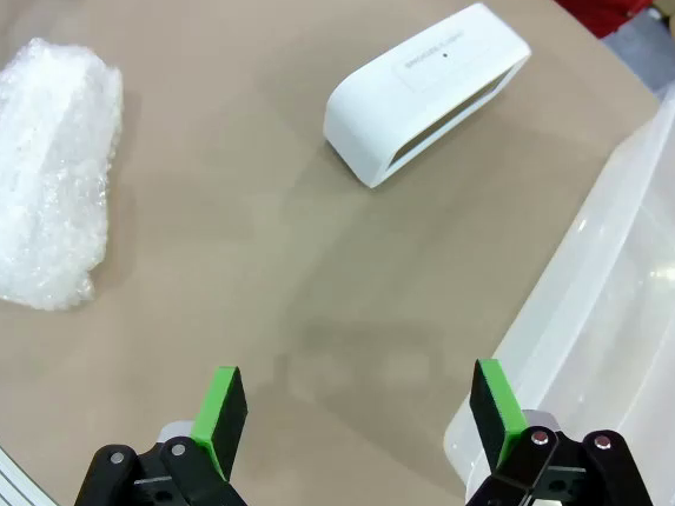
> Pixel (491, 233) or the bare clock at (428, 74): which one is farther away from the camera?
pixel (491, 233)
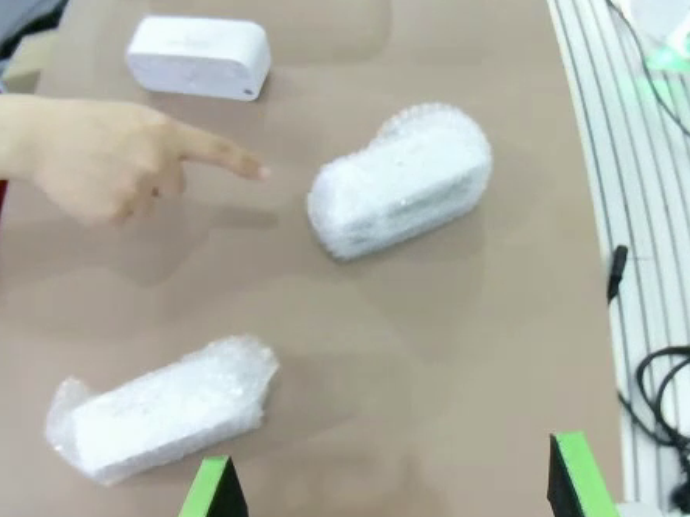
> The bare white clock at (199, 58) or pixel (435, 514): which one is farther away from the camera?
bare white clock at (199, 58)
